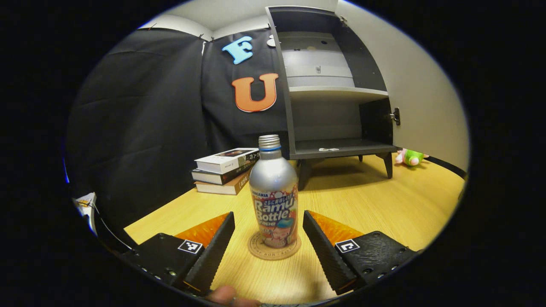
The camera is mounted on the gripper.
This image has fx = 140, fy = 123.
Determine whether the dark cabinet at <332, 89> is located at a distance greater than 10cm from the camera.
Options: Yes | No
Yes
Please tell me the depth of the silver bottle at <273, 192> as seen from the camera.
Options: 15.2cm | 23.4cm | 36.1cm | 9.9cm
15.2cm
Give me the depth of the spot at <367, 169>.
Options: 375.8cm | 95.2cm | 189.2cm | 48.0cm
48.0cm
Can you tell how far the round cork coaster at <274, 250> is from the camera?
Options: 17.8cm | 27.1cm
17.8cm
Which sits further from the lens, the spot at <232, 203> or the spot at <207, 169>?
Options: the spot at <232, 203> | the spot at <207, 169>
the spot at <207, 169>
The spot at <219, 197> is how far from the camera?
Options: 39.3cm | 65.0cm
39.3cm
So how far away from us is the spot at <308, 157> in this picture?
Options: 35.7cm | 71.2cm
35.7cm
